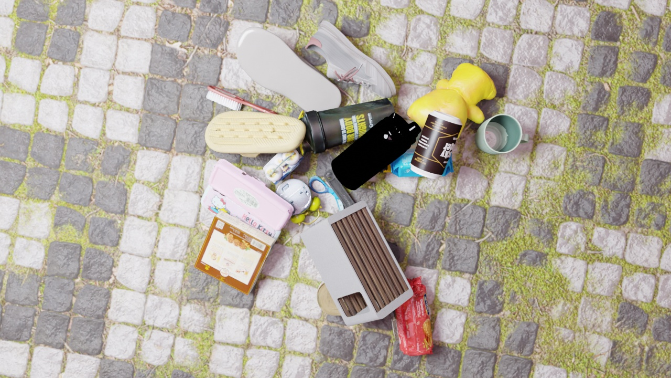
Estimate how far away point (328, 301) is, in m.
1.081
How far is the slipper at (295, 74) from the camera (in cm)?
109.7
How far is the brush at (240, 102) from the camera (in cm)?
111.2
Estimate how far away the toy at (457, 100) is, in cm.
105.4
